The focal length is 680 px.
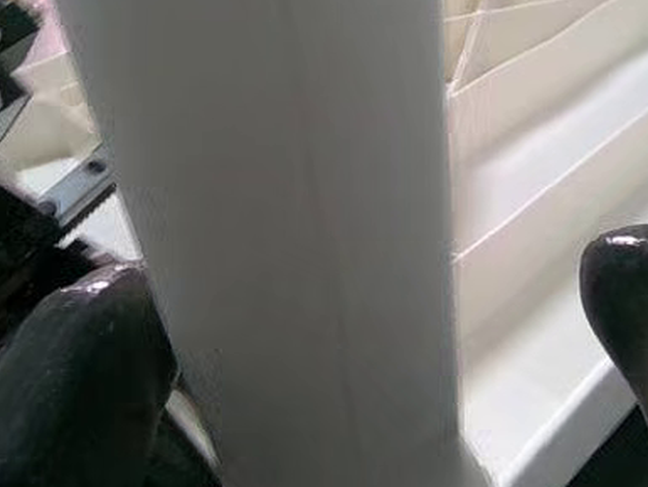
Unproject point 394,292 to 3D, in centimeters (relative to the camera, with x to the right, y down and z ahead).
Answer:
(0.7, 0.4, 6.3)

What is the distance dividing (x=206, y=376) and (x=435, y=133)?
33 millimetres

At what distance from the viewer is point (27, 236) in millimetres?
168

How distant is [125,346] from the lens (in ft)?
0.25

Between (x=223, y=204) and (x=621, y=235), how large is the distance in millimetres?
66

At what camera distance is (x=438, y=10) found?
0.05 metres

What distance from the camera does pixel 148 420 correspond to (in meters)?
0.08

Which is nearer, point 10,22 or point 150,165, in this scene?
point 150,165

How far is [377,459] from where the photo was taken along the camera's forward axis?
74 mm

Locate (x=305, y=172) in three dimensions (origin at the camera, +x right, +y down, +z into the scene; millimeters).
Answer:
(-1, -6, 54)

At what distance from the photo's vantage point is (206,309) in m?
0.06

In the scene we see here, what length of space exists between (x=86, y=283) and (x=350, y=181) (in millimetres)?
43

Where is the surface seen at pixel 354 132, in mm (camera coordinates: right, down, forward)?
(2, -9, 52)

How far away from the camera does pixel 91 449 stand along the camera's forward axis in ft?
0.22

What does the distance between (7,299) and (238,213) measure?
136 mm

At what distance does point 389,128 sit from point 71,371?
4.1 centimetres

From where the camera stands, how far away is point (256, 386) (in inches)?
2.68

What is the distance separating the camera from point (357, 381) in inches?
2.65

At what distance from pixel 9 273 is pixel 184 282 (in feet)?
0.39

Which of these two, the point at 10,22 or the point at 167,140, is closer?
the point at 167,140

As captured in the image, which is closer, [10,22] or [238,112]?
[238,112]
